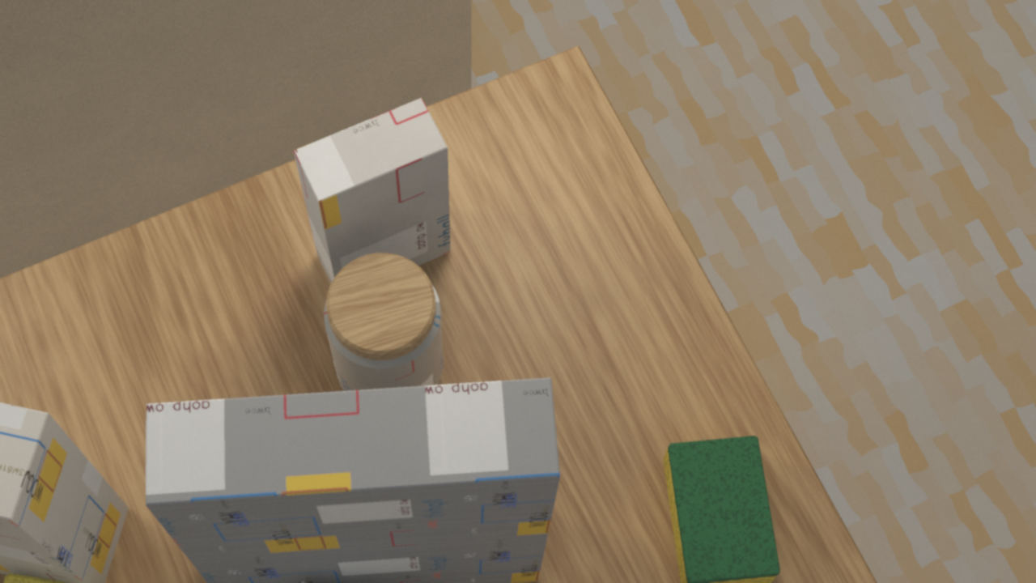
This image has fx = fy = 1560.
the sponge at (720, 511) vs the box at (359, 483) farther:
The sponge
depth at the jar at (384, 325):
96.0 centimeters
the spot at (384, 355) / the sponge at (720, 511) distance:
24.5 centimeters
